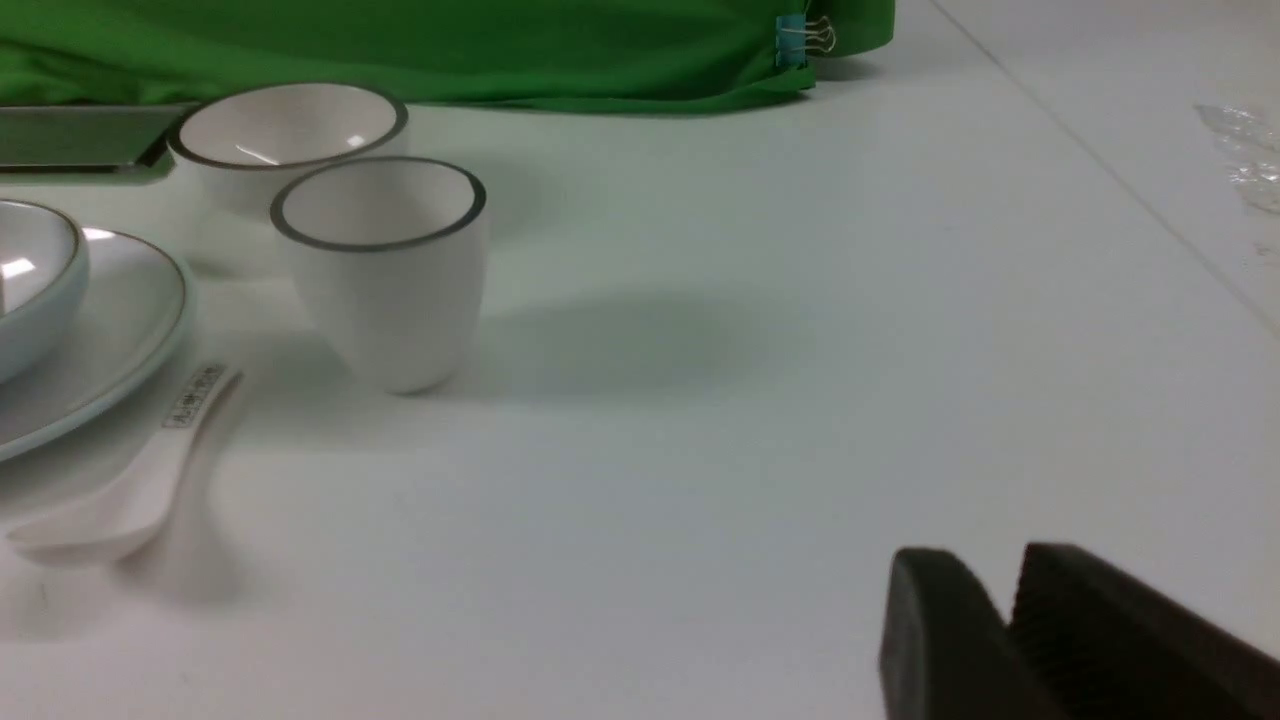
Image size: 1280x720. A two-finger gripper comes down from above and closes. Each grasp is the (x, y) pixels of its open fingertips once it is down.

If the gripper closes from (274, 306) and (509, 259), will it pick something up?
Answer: Yes

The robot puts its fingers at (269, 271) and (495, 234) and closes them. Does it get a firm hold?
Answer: Yes

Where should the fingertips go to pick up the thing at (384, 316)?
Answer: [[271, 283], [505, 252]]

